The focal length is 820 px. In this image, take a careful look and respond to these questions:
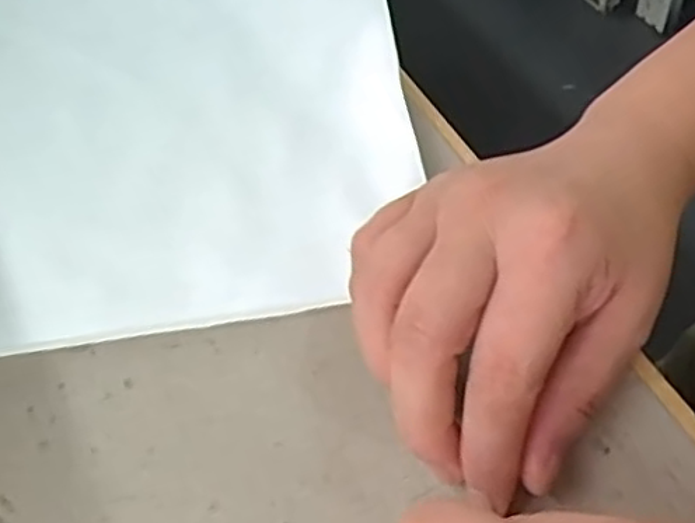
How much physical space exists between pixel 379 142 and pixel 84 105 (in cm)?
12.8

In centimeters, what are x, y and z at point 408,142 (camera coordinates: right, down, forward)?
(2.4, -4.6, 31.4)

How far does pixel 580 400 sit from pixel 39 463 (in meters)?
0.167

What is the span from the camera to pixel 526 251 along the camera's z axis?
22.7 cm

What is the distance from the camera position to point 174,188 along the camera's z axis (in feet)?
1.043

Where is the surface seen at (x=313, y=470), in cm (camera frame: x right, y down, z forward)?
(-1.0, 6.4, 25.9)

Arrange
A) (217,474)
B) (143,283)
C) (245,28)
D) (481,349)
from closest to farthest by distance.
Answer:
(481,349) → (217,474) → (143,283) → (245,28)

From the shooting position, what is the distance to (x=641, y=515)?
0.789 feet

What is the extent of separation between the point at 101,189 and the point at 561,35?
56.88 inches

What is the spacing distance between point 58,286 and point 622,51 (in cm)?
152.2

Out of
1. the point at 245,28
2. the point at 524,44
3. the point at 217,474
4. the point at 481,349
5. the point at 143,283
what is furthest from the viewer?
the point at 524,44

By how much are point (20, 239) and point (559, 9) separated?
4.851 ft

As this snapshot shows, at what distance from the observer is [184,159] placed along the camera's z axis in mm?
326

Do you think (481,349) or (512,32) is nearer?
(481,349)

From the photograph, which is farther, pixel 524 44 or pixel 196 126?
pixel 524 44

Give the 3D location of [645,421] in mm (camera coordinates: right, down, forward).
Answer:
(93, 50, 255)

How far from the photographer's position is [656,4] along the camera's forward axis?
146.4 cm

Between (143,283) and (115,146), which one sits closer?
(143,283)

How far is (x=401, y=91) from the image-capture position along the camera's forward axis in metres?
0.329

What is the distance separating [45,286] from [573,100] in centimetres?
143.5

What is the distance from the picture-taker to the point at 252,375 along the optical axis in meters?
0.281

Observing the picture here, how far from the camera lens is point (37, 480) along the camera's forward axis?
26.5 centimetres

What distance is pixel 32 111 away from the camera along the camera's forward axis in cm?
35.0
